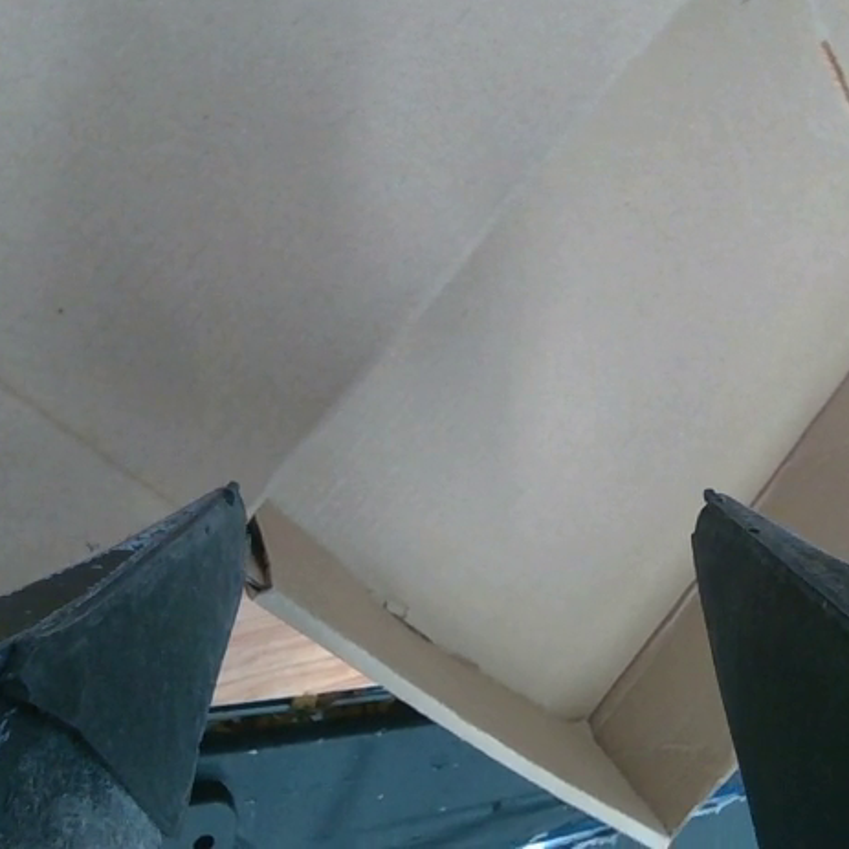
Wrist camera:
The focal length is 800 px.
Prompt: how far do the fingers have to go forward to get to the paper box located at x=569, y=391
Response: To be level with the paper box located at x=569, y=391, the gripper must still advance 3.9 inches.

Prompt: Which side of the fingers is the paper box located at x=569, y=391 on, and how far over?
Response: The off-center distance of the paper box located at x=569, y=391 from the gripper centerline is 1.3 inches to the right.

